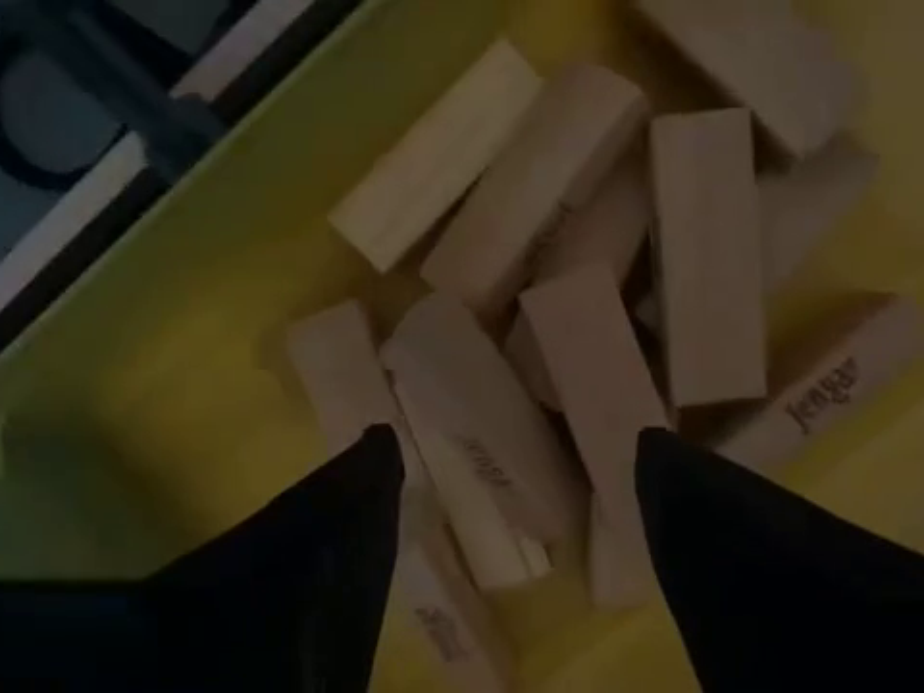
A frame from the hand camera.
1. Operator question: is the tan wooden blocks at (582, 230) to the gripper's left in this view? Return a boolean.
False
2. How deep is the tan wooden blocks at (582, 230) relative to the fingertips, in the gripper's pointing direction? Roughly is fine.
Around 0.08m
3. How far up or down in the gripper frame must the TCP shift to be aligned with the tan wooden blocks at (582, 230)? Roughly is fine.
Up: 0.03m
